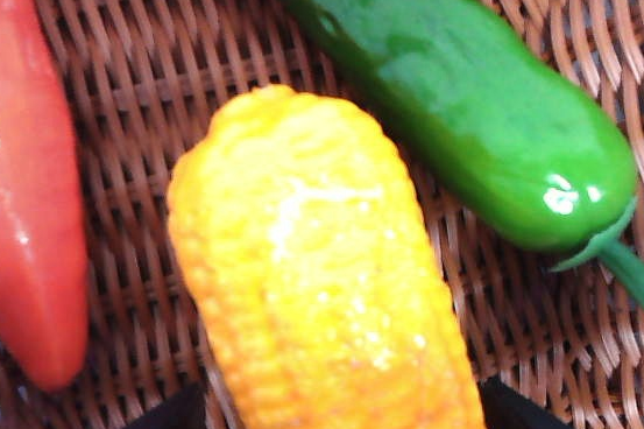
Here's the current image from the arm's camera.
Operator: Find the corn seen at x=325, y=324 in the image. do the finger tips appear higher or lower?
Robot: Lower
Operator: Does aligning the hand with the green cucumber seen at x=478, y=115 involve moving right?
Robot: Yep
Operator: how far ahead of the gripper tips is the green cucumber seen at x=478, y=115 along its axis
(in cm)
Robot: 0.6
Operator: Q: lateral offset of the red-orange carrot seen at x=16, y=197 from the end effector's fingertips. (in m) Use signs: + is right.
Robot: -0.066
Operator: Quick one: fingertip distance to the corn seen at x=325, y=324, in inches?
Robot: 1.6
